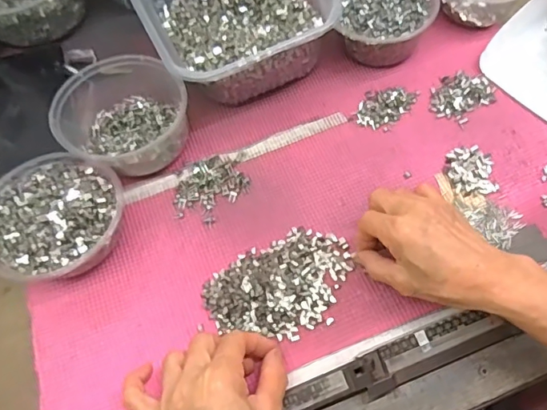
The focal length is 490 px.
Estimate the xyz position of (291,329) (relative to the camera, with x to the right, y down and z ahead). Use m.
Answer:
(0.017, 0.100, 0.393)

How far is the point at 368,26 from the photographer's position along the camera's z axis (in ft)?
1.585

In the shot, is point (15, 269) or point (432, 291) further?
point (15, 269)

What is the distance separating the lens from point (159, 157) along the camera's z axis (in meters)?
0.469

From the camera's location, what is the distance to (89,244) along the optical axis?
429 mm

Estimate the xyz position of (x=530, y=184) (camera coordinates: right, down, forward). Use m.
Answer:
(0.239, -0.019, 0.415)

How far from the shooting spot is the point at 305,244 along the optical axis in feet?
1.395

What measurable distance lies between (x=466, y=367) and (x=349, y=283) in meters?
0.117

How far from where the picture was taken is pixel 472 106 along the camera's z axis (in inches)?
18.36

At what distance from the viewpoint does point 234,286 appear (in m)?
0.411

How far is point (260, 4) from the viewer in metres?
0.552

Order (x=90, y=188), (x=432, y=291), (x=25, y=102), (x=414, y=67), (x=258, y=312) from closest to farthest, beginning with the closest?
(x=432, y=291) → (x=258, y=312) → (x=90, y=188) → (x=414, y=67) → (x=25, y=102)

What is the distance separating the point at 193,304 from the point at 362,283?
0.466 ft

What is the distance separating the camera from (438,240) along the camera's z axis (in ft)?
1.084

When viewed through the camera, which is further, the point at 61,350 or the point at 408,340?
the point at 61,350

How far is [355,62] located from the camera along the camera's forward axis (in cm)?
51.7

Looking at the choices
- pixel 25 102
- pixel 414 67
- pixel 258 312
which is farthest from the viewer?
pixel 25 102

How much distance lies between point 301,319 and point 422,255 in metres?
0.119

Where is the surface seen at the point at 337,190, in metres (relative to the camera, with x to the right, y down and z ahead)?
(0.063, -0.013, 0.452)

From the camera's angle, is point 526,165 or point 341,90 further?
point 341,90

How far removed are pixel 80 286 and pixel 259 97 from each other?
0.799 feet

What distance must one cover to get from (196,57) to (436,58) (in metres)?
0.247

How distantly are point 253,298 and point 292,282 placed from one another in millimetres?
34
